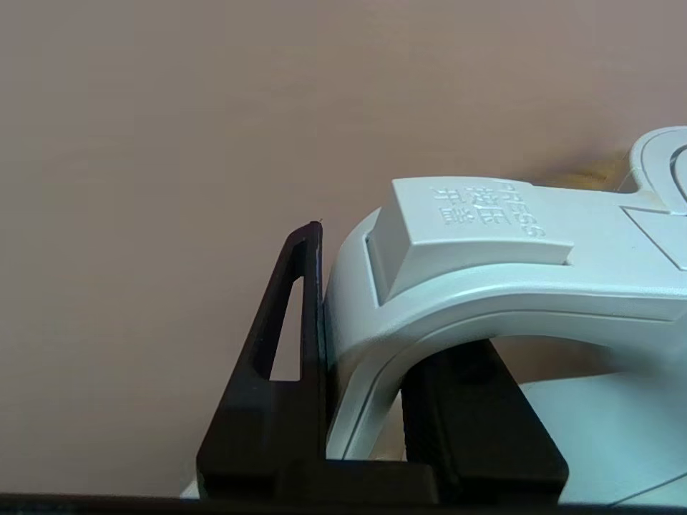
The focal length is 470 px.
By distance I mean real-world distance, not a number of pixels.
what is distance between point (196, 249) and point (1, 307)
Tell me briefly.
The 3D distance between point (196, 249) and point (1, 307) comes to 0.132m.
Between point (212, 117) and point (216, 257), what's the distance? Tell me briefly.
distance from point (212, 117) to point (216, 257) is roughly 0.102m
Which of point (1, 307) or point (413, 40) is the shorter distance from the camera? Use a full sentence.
Of point (413, 40) and point (1, 307), the one nearer the lens is point (413, 40).
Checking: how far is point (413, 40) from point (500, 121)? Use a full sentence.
The actual distance between point (413, 40) and point (500, 121) is close to 0.085m.
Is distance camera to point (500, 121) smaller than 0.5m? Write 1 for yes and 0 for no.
1
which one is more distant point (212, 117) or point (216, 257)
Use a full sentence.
Of the two, point (212, 117) and point (216, 257), the farther is point (216, 257).
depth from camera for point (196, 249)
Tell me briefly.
The range from the camera to point (196, 249) is 0.307m.
